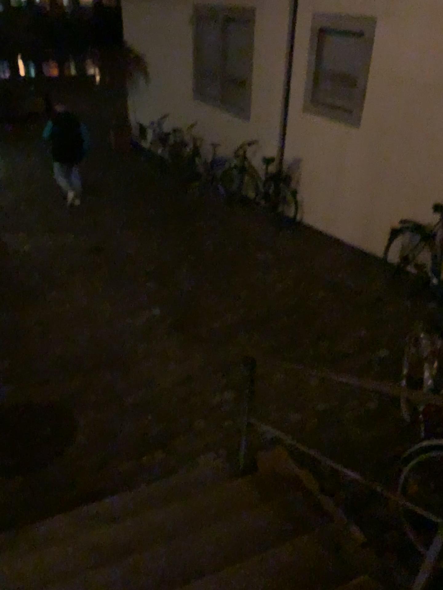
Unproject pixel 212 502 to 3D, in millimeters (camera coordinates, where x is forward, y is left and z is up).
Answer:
(2637, 44, -1139)

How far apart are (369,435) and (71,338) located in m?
2.67

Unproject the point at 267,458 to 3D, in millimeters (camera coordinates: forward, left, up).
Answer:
(2947, -280, -1012)

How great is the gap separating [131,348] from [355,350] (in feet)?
6.41

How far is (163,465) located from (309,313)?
228 centimetres

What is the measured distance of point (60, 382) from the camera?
3.95 meters

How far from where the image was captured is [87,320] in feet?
15.7

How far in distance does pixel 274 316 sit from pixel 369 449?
179 centimetres

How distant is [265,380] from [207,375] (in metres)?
0.47

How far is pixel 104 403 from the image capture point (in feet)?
12.3

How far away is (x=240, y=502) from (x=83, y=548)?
2.65 feet

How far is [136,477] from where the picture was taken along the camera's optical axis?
3.09 m

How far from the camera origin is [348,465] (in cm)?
321

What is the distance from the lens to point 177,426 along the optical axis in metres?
3.55

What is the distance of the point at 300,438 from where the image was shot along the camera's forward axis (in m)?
3.44

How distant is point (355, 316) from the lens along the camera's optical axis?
479 centimetres

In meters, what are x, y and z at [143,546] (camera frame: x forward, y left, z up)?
(2.32, 0.36, -1.21)

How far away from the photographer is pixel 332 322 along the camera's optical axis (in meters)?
4.70
